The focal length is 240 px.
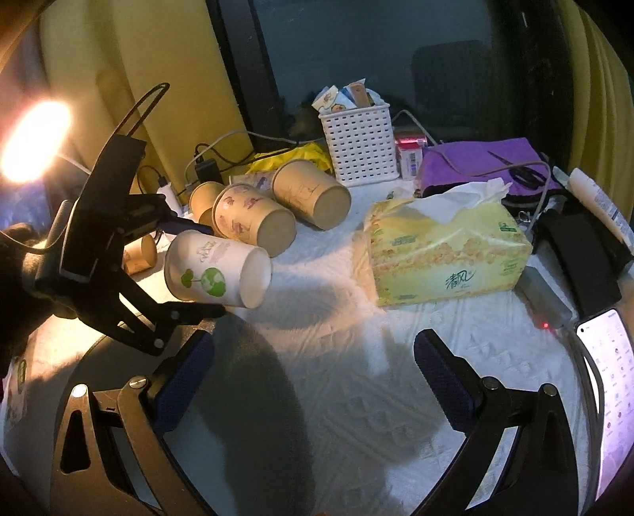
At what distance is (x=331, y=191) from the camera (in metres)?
0.25

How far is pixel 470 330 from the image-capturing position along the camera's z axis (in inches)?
5.41

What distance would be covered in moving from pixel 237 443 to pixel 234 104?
1.494ft

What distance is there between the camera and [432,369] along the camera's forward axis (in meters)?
0.09

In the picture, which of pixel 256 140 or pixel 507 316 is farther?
pixel 256 140

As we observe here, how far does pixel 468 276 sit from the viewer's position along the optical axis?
0.462 feet

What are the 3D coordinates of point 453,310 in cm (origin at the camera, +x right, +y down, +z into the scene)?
(10.0, 3.5, 15.3)

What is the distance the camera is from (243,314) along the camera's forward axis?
0.20 metres

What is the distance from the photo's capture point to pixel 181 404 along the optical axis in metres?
0.07

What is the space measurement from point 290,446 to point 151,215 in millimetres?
198

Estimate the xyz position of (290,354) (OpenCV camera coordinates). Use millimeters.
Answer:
(-17, 65, 164)

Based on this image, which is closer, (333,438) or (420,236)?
(333,438)

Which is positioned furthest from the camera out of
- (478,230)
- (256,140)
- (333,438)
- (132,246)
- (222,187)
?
(256,140)

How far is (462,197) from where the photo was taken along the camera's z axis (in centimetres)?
13.5

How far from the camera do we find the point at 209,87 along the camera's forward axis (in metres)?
0.31

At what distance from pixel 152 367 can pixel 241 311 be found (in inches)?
4.13

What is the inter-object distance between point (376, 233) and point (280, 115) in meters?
0.37

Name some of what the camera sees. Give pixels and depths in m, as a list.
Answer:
- yellow tissue box (447, 254): 0.138 m
